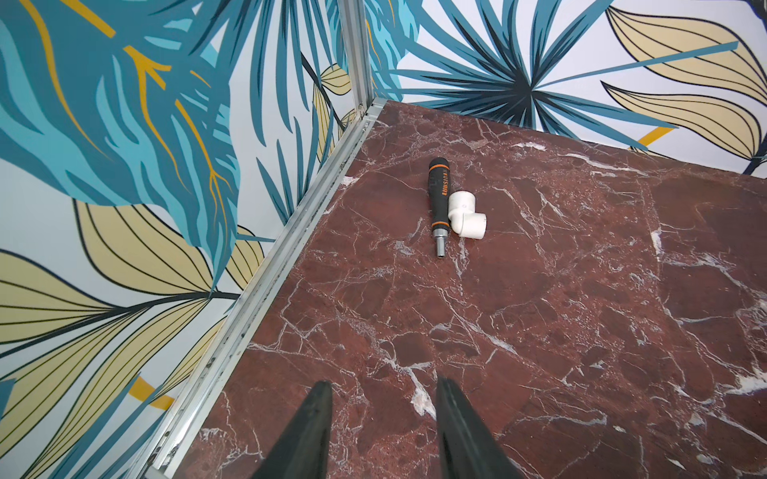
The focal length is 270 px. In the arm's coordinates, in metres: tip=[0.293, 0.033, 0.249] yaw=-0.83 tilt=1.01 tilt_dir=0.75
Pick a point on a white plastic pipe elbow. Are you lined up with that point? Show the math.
White plastic pipe elbow: pixel (467, 222)
Where the gripper would land if it went straight down: (385, 403)
Offset right in the image ≈ 0.114 m
Offset up in the image ≈ 0.200 m
Image right, in the arm's axes = (cos(yaw), sin(yaw)) = (cos(-0.83), sin(-0.83)) = (0.675, -0.738)
Image up, in the arm's axes = (-sin(yaw), cos(yaw)) = (0.738, 0.675)
Move = offset right × image right + offset up × image up = 0.114 × (0.675, -0.738) + 0.200 × (0.738, 0.675) = (0.225, 0.051) m
Target = tip + move = (0.293, 0.033) + (0.225, 0.051) = (0.518, 0.084) m
Length of the move = √(0.225² + 0.051²) = 0.231 m
Lined up (within 0.02 m)? 0.231 ≥ 0.02, so no
